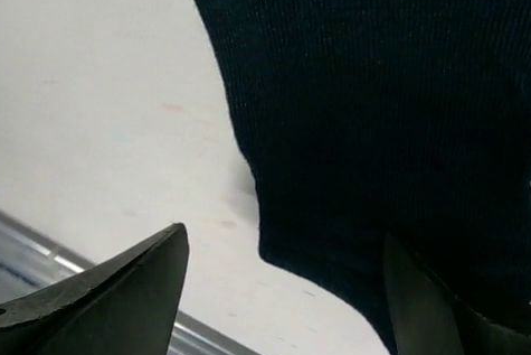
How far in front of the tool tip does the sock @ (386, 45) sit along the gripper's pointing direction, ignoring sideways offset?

0.010 meters

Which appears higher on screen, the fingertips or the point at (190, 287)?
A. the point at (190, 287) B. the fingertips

B.

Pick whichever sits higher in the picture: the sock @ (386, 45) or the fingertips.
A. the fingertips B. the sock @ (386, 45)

B.

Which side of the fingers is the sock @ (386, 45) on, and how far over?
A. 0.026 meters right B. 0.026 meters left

A.

